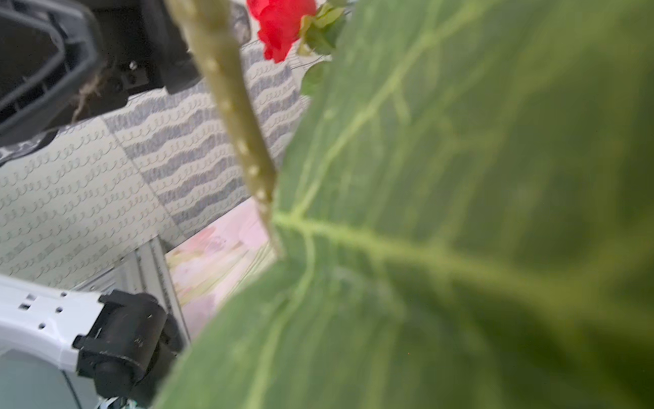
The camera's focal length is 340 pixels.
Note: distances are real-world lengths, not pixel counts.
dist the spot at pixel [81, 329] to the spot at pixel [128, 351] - 6 centimeters
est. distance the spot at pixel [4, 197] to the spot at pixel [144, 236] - 22 centimeters
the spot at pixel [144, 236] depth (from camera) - 71 centimeters
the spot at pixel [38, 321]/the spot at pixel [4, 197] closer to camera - the spot at pixel [38, 321]
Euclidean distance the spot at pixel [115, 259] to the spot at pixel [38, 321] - 34 centimeters
